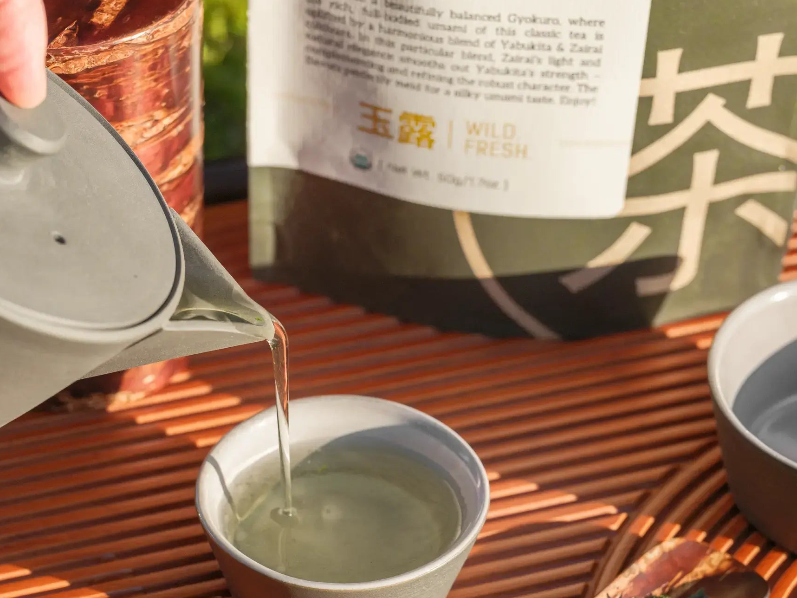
Input: What's the z-distance of the tea cup with tea inside seen at x=342, y=521 from the camera?
Output: About 54.2 centimetres.
Input: What's the z-distance of the surface at x=753, y=376 from the camera?
Output: About 58.3 centimetres.
Input: What's the z-distance of the lidded tea canister from the camera?
Output: About 54.7 centimetres.
Input: What's the z-distance of the surface at x=702, y=309 from the camera?
Output: About 62.6 centimetres.
